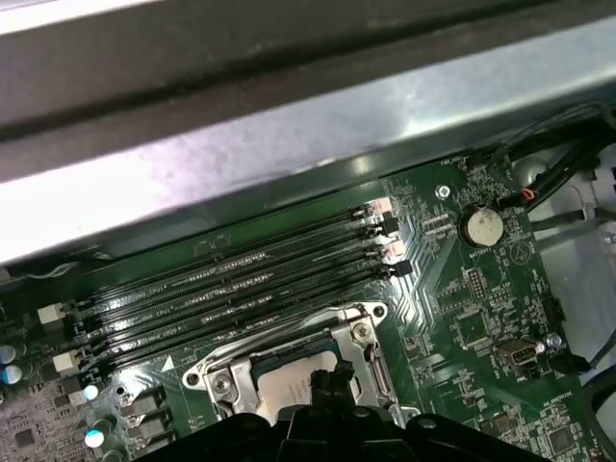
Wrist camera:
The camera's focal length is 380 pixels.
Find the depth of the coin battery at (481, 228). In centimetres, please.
19.6

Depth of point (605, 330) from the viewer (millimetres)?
228

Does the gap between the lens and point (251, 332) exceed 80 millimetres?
Yes.

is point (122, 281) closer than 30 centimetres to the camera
Yes.

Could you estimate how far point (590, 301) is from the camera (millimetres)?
226

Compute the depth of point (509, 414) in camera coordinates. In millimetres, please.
201

